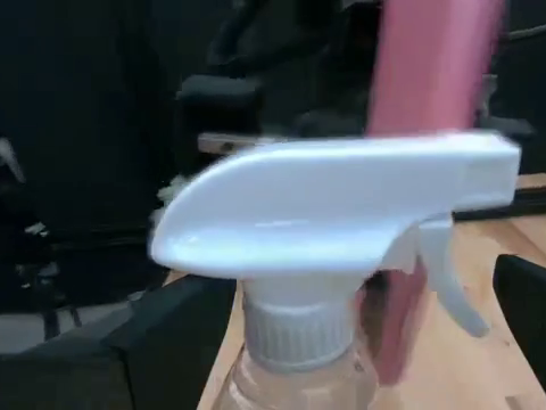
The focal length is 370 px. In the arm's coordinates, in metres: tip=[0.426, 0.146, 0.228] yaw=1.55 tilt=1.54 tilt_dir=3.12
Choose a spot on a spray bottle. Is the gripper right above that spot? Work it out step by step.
Spray bottle: pixel (306, 214)
Where the gripper would land: below the picture
Error right in the picture ≈ -0.014 m
Error up in the picture ≈ -0.013 m (as if seen from straight overhead; perspective puts the point's pixel above the landing spot)
Picture right, in the arm's axes = (cos(yaw), sin(yaw)) = (cos(1.55), sin(1.55)) = (0.021, 1.000)
Picture up, in the arm's axes = (-sin(yaw), cos(yaw)) = (-1.000, 0.021)
Move = error right × picture right + error up × picture up = -0.014 × (0.021, 1.000) + (-0.013) × (-1.000, 0.021) = (0.013, -0.014) m
Goal = tip + move = (0.426, 0.146) + (0.013, -0.014) = (0.439, 0.132) m
Distance to move = √(0.013² + (-0.014)²) = 0.019 m
Lined up (within 0.02 m)? 0.019 < 0.02, so yes
